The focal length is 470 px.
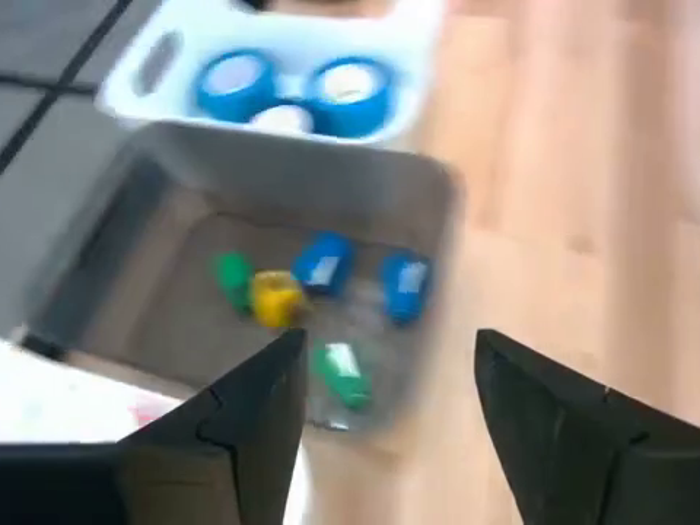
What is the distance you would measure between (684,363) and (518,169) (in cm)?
15.3

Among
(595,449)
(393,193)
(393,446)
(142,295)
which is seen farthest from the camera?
(142,295)

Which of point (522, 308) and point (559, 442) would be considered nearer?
point (559, 442)

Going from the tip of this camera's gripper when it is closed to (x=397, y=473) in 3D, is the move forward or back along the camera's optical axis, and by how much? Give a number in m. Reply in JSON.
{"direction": "forward", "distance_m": 0.132}

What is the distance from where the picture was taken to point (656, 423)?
6.4cm

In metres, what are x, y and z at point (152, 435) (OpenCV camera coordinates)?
(-0.025, 0.022, 0.060)

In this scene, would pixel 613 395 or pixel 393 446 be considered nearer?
pixel 613 395

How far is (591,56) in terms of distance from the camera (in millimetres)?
364

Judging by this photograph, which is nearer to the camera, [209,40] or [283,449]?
[283,449]

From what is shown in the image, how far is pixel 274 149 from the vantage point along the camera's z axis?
0.269 meters

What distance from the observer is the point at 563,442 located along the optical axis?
70 millimetres

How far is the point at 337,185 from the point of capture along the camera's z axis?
28.4 cm

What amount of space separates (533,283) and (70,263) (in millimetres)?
297

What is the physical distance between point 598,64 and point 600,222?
0.476 ft

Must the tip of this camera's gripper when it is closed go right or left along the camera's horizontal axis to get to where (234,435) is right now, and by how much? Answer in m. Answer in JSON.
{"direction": "left", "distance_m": 0.025}

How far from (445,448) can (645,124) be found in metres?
0.261

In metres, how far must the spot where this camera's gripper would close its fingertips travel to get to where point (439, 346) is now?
0.169

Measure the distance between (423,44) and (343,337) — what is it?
0.205 m

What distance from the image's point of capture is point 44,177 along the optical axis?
1.538 metres

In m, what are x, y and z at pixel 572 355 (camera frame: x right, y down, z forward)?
(0.123, 0.051, 0.258)

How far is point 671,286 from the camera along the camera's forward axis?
0.883ft

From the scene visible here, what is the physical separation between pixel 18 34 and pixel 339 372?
2.401 metres

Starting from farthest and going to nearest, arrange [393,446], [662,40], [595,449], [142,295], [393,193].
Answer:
[662,40]
[142,295]
[393,193]
[393,446]
[595,449]

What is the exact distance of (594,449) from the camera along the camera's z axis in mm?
63

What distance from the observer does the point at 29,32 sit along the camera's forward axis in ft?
6.401

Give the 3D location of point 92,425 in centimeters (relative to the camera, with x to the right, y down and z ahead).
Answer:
(-12.6, 8.0, 22.9)

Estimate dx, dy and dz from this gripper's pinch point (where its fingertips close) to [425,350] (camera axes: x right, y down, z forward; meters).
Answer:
(0.033, 0.030, 0.161)
